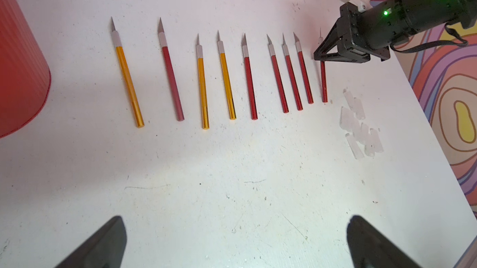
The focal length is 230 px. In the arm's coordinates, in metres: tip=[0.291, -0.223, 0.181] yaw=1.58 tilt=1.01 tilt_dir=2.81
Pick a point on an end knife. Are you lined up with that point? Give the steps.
End knife: pixel (323, 85)
Going straight down, the gripper lands at: (159, 225)
Gap right in the picture ≈ 0.260 m
Gap up in the picture ≈ 0.212 m
Picture right, in the arm's axes = (cos(yaw), sin(yaw)) = (cos(1.58), sin(1.58)) = (-0.009, 1.000)
Picture up, in the arm's axes = (-sin(yaw), cos(yaw)) = (-1.000, -0.009)
Move = gap right · picture right + gap up · picture up = 0.260 · (-0.009, 1.000) + 0.212 · (-1.000, -0.009) = (-0.214, 0.258) m
Goal = tip + move = (0.291, -0.223) + (-0.214, 0.258) = (0.077, 0.035) m
Length of the move = √((-0.214)² + 0.258²) = 0.335 m
Lined up (within 0.02 m)? 0.335 ≥ 0.02, so no
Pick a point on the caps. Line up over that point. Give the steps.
Caps: pixel (361, 127)
Going straight down, the gripper lands at: (159, 225)
Gap right in the picture ≈ 0.345 m
Gap up in the picture ≈ 0.149 m
Picture right, in the arm's axes = (cos(yaw), sin(yaw)) = (cos(1.58), sin(1.58)) = (-0.009, 1.000)
Picture up, in the arm's axes = (-sin(yaw), cos(yaw)) = (-1.000, -0.009)
Move = gap right · picture right + gap up · picture up = 0.345 · (-0.009, 1.000) + 0.149 · (-1.000, -0.009) = (-0.152, 0.344) m
Goal = tip + move = (0.291, -0.223) + (-0.152, 0.344) = (0.139, 0.121) m
Length of the move = √((-0.152)² + 0.344²) = 0.376 m
Already lined up (within 0.02 m)? 0.376 ≥ 0.02, so no
